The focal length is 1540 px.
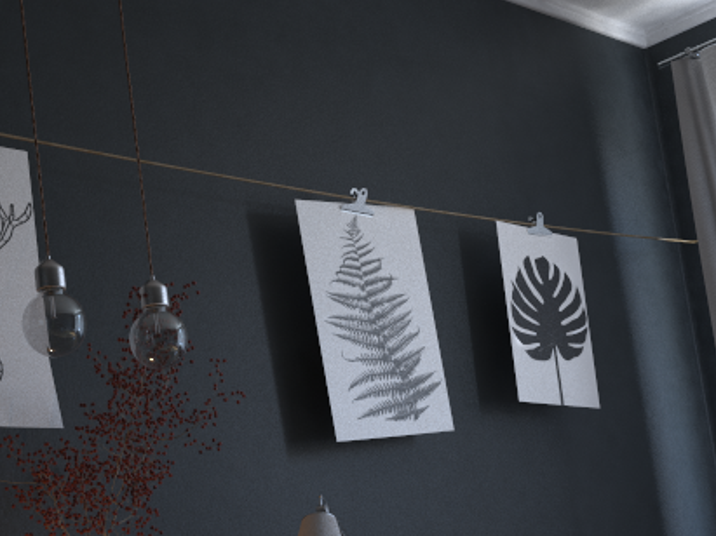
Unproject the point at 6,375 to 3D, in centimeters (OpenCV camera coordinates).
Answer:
(-75, 23, 339)

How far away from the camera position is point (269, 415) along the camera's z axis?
4014mm

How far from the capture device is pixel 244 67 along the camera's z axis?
14.2 feet

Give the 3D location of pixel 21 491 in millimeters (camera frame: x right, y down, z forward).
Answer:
(-711, 477, 3335)

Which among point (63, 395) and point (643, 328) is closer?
point (63, 395)

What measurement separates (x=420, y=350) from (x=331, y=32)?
984mm

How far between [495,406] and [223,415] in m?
1.06

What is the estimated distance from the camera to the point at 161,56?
13.5 feet

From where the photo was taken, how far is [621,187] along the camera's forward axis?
5.48 m

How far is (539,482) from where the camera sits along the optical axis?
4706 millimetres

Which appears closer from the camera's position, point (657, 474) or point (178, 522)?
point (178, 522)

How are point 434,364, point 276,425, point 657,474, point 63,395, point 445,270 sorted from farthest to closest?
1. point 657,474
2. point 445,270
3. point 434,364
4. point 276,425
5. point 63,395

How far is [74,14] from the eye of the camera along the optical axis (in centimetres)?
395

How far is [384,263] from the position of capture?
171 inches

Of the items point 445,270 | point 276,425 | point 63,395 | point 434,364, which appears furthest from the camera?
point 445,270

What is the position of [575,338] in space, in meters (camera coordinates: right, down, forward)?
(0.69, 0.22, 4.86)

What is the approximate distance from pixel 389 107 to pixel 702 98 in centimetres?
137

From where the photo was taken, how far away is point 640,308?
17.6 feet

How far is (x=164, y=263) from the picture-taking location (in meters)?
3.92

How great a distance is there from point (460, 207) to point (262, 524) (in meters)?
1.36

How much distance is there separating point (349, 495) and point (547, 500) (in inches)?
33.4

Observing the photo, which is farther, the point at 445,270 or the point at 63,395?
the point at 445,270

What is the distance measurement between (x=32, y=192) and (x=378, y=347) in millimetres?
1041
